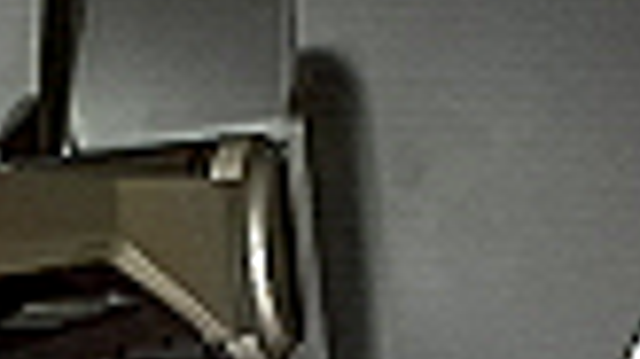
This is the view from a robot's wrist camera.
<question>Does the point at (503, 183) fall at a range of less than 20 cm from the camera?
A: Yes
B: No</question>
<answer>B</answer>
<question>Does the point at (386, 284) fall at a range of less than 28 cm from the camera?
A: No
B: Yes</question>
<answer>A</answer>
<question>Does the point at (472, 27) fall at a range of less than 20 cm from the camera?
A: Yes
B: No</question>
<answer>B</answer>
